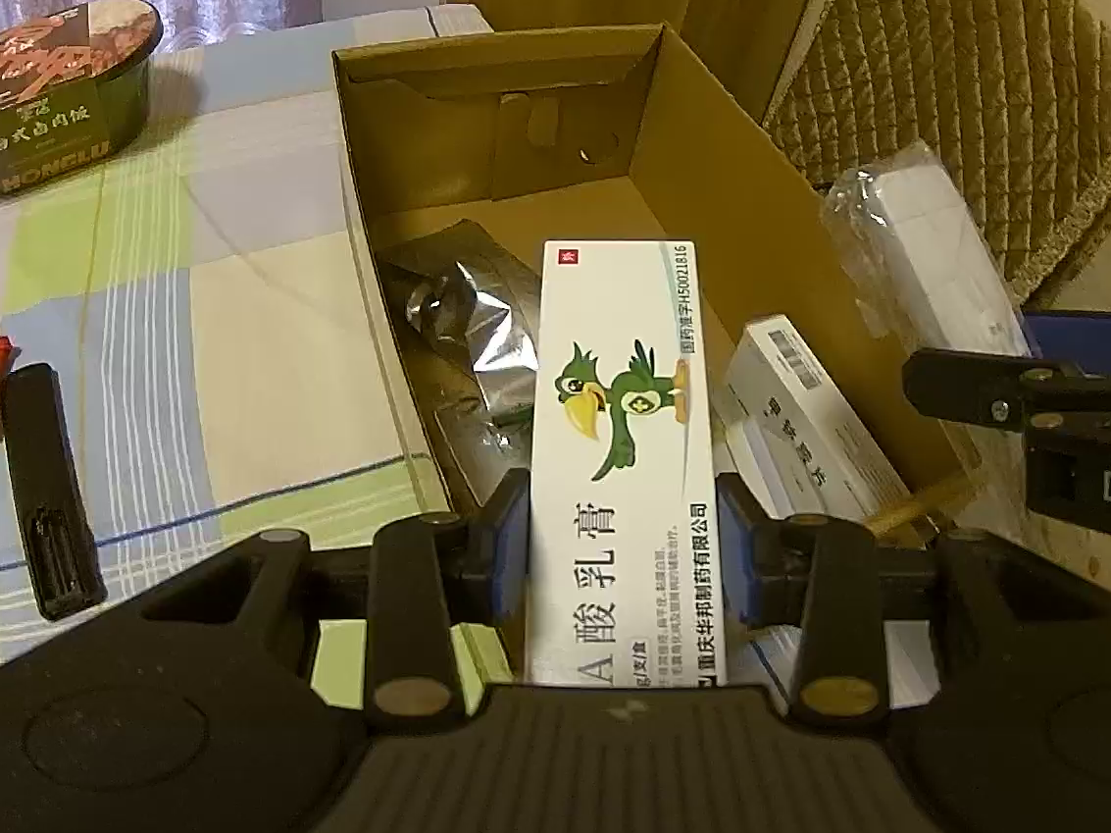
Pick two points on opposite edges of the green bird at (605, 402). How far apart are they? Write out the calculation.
Physical span ≈ 2.2 cm
Edge pixels: (570, 418), (666, 377)
Span in the image = √((666 − 570)² + (418 − 377)²) = 104 px
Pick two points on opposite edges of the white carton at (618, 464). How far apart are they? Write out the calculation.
Physical span ≈ 3.5 cm
Edge pixels: (532, 464), (712, 464)
Span in the image = 712 − 532 = 180 px
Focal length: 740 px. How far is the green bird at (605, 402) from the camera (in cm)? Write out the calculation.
Distance from the camera = focal length × physical span / span in the image = 740 × 2.2 / 104 = 15.7 cm
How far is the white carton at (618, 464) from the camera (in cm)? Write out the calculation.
Distance from the camera = focal length × physical span / span in the image = 740 × 3.5 / 180 = 14.4 cm
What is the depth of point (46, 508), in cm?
27.4
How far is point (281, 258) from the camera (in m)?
0.421
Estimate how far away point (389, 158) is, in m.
0.444
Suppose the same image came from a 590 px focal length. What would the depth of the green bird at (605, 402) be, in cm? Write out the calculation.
Distance from the camera = focal length × physical span / span in the image = 590 × 2.2 / 104 = 12.5 cm
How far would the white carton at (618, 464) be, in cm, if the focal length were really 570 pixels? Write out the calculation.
Distance from the camera = focal length × physical span / span in the image = 570 × 3.5 / 180 = 11.1 cm
